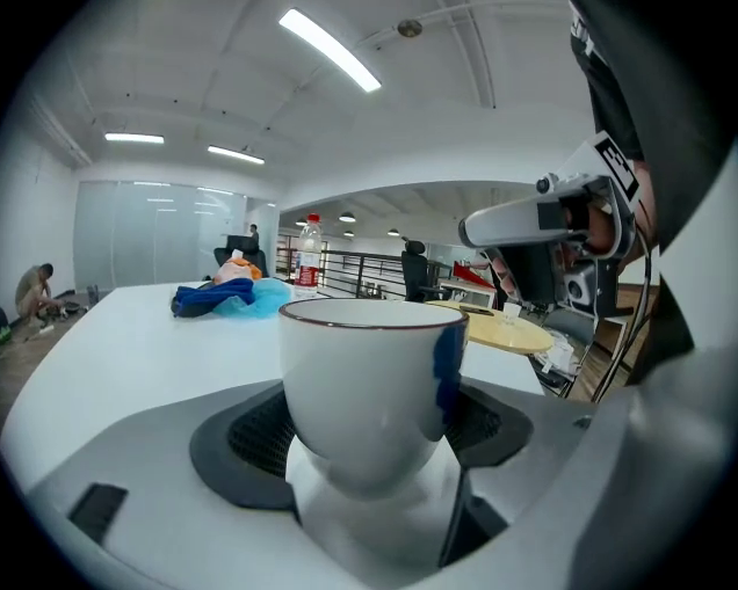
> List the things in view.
A white cup, gripper jaws, a bottle with a red cap, blue and orange cloth-like items, tables, office chairs, people, a hand-held device and ceiling lights.
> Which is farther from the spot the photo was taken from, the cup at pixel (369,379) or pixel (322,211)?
Pixel (322,211)
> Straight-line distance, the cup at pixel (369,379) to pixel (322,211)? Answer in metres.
5.70 metres
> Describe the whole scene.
A wide fisheye view shows a white cup between two dark gripper pads above a white table, with a red-capped bottle and a colourful pile of soft items behind it. On the right, someone in dark clothing holds a grey device with a black-and-white marker, near a round yellowish table. The room has white walls, long ceiling lights, a frosted glass partition and a railing, and another person is crouching at the far left.
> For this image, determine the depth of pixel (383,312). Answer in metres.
0.10 metres
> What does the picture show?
A gripper holds a white cup with a dark rim and a blue patch over a white table in a large indoor room.
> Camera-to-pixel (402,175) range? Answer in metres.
2.39 metres
